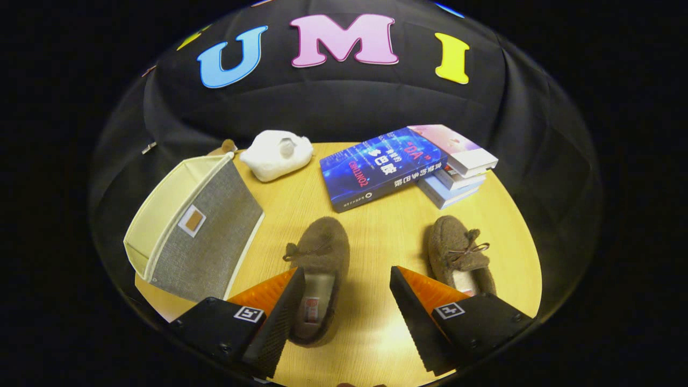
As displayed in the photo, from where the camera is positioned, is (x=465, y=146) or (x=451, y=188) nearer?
(x=451, y=188)

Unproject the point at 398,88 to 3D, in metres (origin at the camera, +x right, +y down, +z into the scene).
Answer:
(0.178, -0.459, 0.493)

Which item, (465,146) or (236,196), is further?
(465,146)

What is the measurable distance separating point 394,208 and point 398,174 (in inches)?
3.30

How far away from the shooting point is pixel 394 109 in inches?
22.06

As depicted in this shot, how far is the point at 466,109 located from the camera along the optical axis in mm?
533

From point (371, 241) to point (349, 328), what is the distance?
181 mm

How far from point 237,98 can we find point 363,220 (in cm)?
68.7

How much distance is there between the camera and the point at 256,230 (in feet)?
1.096

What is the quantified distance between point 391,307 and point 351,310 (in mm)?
61

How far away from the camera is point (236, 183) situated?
10.41 inches

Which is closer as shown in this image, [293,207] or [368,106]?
[293,207]

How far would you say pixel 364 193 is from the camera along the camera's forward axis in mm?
345

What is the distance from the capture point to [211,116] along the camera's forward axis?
0.504 metres

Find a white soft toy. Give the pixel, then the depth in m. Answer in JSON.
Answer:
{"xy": [277, 155], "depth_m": 0.386}

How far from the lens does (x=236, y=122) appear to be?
21.85 inches

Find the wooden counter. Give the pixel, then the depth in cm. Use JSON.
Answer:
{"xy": [376, 236], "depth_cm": 31.9}

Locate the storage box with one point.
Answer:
(195, 233)

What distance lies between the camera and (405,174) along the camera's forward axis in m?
0.338

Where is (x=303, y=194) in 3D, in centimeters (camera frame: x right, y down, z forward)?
(-10.7, -1.6, 41.0)
